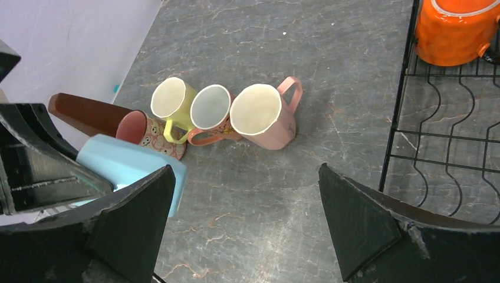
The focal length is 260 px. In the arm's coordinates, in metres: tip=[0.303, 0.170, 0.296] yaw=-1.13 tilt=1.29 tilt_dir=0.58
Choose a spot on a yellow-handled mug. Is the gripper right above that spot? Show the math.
Yellow-handled mug: at (174, 94)
Spot straight below the gripper: (329, 214)
Gap right in the picture ≈ -0.238 m
Gap up in the picture ≈ 0.216 m
Picture right, in the arm's axes = (cos(yaw), sin(yaw)) = (cos(-1.13), sin(-1.13)) = (0.427, -0.904)
Picture up, in the arm's axes = (-sin(yaw), cos(yaw)) = (0.904, 0.427)
Move = gap right * picture right + gap up * picture up = -0.238 * (0.427, -0.904) + 0.216 * (0.904, 0.427) = (0.094, 0.307) m
New position = tip + move = (0.303, 0.170) + (0.094, 0.307) = (0.397, 0.477) m
Distance to move = sqrt(0.094^2 + 0.307^2) = 0.321 m
Lined up (within 0.02 m)? 0.321 >= 0.02, so no
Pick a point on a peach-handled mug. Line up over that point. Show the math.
Peach-handled mug: at (261, 113)
Spot straight below the gripper: (329, 214)
Gap right in the picture ≈ -0.071 m
Gap up in the picture ≈ 0.147 m
Picture right, in the arm's axes = (cos(yaw), sin(yaw)) = (cos(-1.13), sin(-1.13)) = (0.427, -0.904)
Picture up, in the arm's axes = (-sin(yaw), cos(yaw)) = (0.904, 0.427)
Move = gap right * picture right + gap up * picture up = -0.071 * (0.427, -0.904) + 0.147 * (0.904, 0.427) = (0.103, 0.127) m
New position = tip + move = (0.303, 0.170) + (0.103, 0.127) = (0.406, 0.297) m
Distance to move = sqrt(0.103^2 + 0.127^2) = 0.164 m
Already lined up (within 0.02 m)? 0.164 >= 0.02, so no
